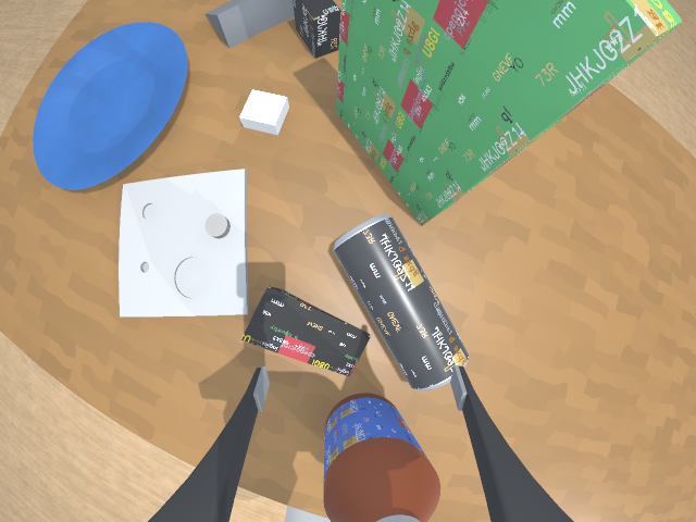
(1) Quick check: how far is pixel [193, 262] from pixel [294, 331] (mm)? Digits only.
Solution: 114
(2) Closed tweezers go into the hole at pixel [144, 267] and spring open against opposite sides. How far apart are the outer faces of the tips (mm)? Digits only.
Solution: 10
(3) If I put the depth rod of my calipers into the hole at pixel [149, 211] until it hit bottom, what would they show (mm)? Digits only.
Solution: 3
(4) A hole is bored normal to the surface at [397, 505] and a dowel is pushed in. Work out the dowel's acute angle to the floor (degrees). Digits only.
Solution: 32
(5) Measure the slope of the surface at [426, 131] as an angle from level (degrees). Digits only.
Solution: 90
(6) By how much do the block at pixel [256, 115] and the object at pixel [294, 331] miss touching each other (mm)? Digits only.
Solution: 140
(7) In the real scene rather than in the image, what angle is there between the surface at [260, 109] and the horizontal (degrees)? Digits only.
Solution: 0
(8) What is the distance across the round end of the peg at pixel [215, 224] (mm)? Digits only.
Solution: 20
